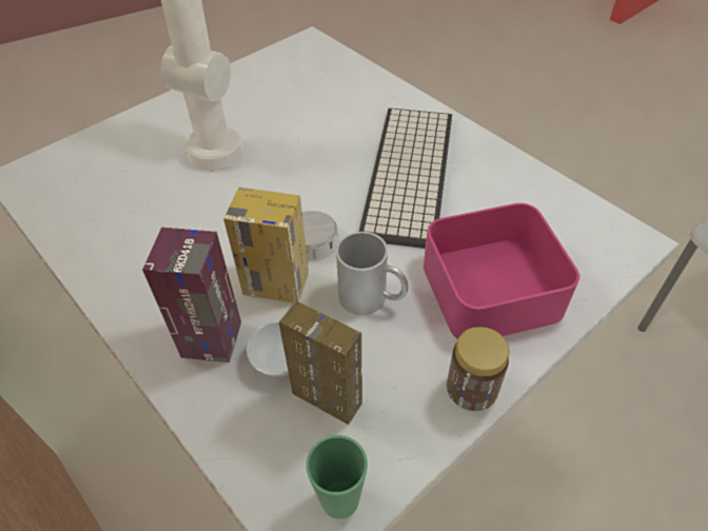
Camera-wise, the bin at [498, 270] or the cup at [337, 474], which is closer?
cup

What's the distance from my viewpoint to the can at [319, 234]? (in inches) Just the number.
38.5

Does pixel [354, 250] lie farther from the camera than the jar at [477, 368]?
Yes.

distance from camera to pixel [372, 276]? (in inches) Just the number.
33.5

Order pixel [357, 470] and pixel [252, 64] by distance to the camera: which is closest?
pixel [357, 470]

